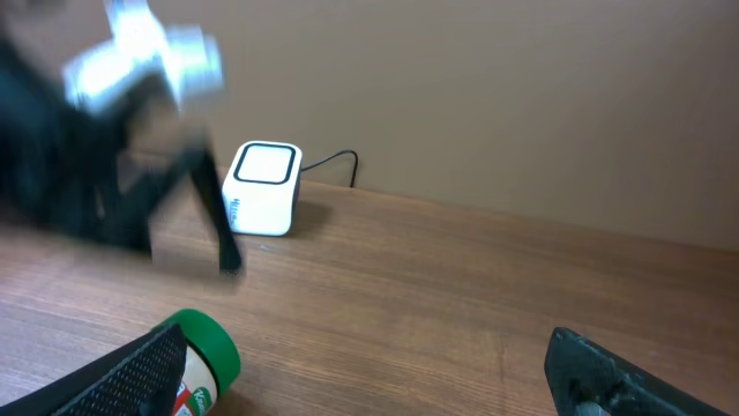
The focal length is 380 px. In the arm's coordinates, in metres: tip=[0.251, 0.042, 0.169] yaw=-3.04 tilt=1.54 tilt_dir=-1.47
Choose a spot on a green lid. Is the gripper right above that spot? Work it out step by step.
Green lid: pixel (206, 335)
Where the gripper would land: below the picture
Gap right in the picture: about -0.095 m
Gap up in the picture: about 0.112 m
Picture right, in the arm's axes = (cos(yaw), sin(yaw)) = (cos(-3.04), sin(-3.04)) = (-0.995, -0.101)
Picture up, in the arm's axes = (-sin(yaw), cos(yaw)) = (0.101, -0.995)
Move = gap right * picture right + gap up * picture up = -0.095 * (-0.995, -0.101) + 0.112 * (0.101, -0.995) = (0.106, -0.102) m
Target = tip + move = (0.251, 0.042) + (0.106, -0.102) = (0.357, -0.060) m
Distance to move = sqrt(0.106^2 + (-0.102)^2) = 0.147 m
Lined up (within 0.02 m)? 0.147 >= 0.02, so no
